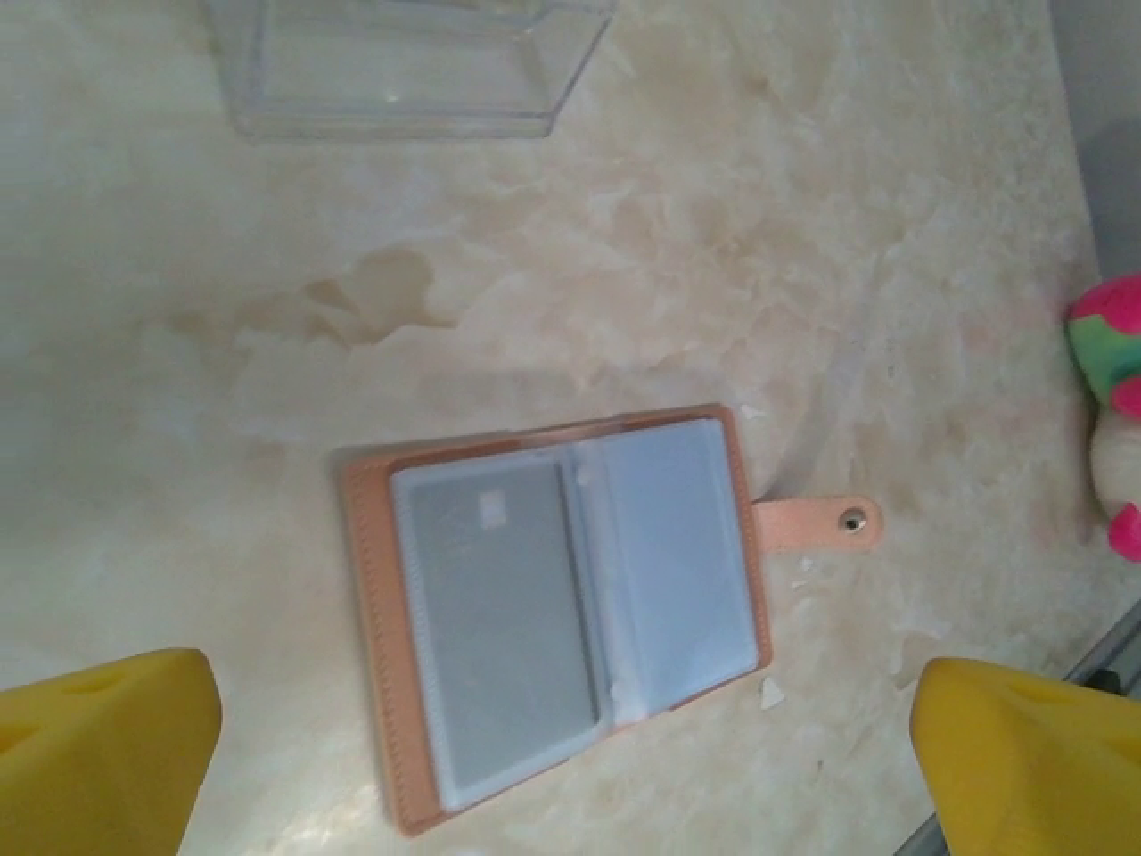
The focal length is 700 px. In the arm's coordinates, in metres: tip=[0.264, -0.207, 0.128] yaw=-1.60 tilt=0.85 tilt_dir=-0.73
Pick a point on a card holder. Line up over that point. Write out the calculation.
Card holder: at (560, 578)
Going straight down, the gripper lands at: (307, 617)
Gap right in the picture ≈ 0.075 m
Gap up in the picture ≈ 0.009 m
Picture right, in the arm's axes = (cos(yaw), sin(yaw)) = (cos(-1.60), sin(-1.60)) = (-0.029, -1.000)
Picture up, in the arm's axes = (-sin(yaw), cos(yaw)) = (1.000, -0.029)
Move = gap right × picture right + gap up × picture up = 0.075 × (-0.029, -1.000) + 0.009 × (1.000, -0.029) = (0.007, -0.075) m
New position = tip + move = (0.264, -0.207) + (0.007, -0.075) = (0.271, -0.282) m
Distance to move = √(0.007² + (-0.075)²) = 0.075 m
Lined up already (within 0.02 m)? 0.075 ≥ 0.02, so no
